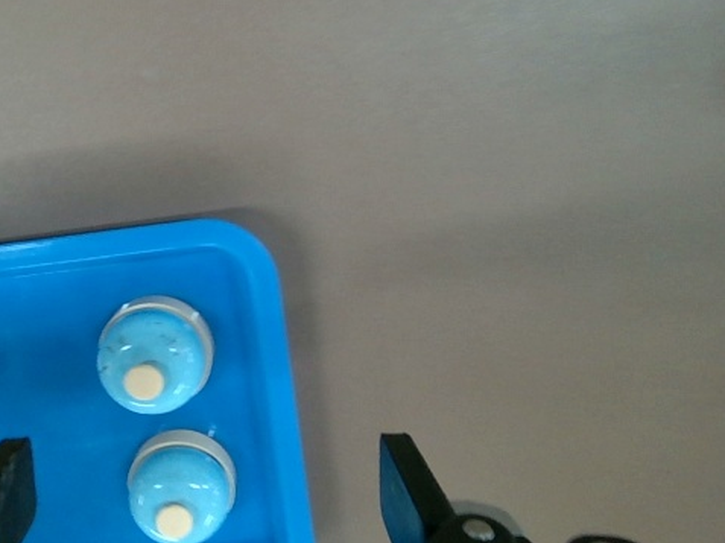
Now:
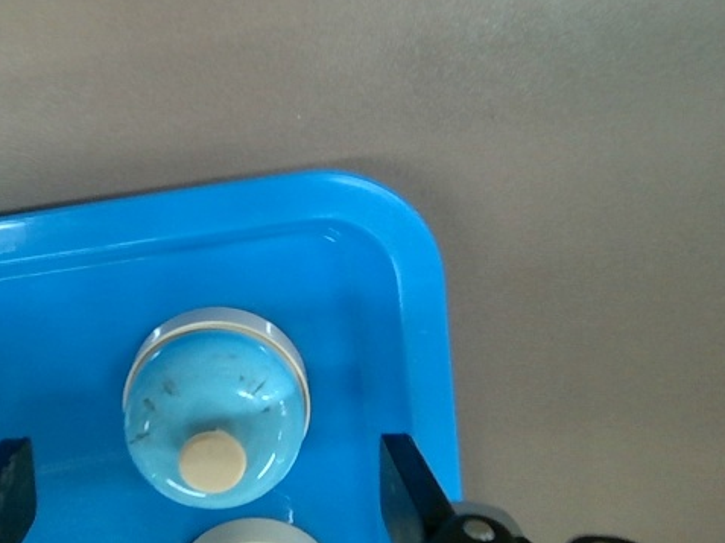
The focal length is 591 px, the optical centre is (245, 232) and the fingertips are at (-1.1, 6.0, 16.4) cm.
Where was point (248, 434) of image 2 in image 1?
[166, 367]
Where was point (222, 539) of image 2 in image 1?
[160, 439]
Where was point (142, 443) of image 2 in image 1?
[106, 372]
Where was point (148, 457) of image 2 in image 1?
[108, 379]
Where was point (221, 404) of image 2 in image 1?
[150, 351]
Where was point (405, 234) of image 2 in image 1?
[255, 257]
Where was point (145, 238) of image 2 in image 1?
[111, 254]
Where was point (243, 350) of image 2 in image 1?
[165, 320]
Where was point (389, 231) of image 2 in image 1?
[247, 255]
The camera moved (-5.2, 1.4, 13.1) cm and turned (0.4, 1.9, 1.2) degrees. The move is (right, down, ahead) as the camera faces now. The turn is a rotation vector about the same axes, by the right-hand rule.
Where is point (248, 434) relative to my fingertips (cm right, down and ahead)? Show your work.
Same point in image 1: (166, 367)
Lens distortion: small
Without the rotation = (166, 367) rotated by (-0.4, -1.9, -1.2) degrees = (149, 374)
Disparity in x = 149 - 248 = -99 px
Pixels from centre = 149 - 245 = -96 px
Depth = (focal length · move right - pixels from centre · move ahead) / disparity = (591 · (-5.2) - (-96) · 13.1) / (-99) = (-3073.2 - (-1257.6)) / (-99) = -1815.6 / (-99) = 18.3 cm
Right of the camera = (x - centre x) · depth / focal length = (248 - 245) · 18.3 / 591 = 0.1 cm
Down from the camera = (y - centre y) · depth / focal length = (434 - 232) · 18.3 / 591 = 6.3 cm
Offset = (right, down, depth) - fingertips = (0.1, 6.3, 18.3) - (-1.1, 6.0, 16.4) = (1.2, 0.3, 1.9) cm
Between the fingers? no
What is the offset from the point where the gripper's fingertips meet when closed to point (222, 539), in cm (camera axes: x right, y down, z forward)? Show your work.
Same point in image 1: (160, 439)
Lens distortion: small
Without the rotation = (160, 439) rotated by (-0.4, -1.9, -1.2) degrees = (144, 447)
Disparity in y = 447 - 539 = -92 px
Pixels from centre = 447 - 232 = 215 px
Depth = (focal length · move down - pixels from centre · move ahead) / disparity = (591 · 1.4 - 215 · 13.1) / (-92) = (827.4 - 2816.5) / (-92) = -1989.1 / (-92) = 21.6 cm
Right of the camera = (x - centre x) · depth / focal length = (222 - 245) · 21.6 / 591 = -0.8 cm
Down from the camera = (y - centre y) · depth / focal length = (539 - 232) · 21.6 / 591 = 11.2 cm
Offset = (right, down, depth) - fingertips = (-0.8, 11.2, 21.6) - (-1.1, 6.0, 16.4) = (0.3, 5.2, 5.2) cm
Between the fingers? no
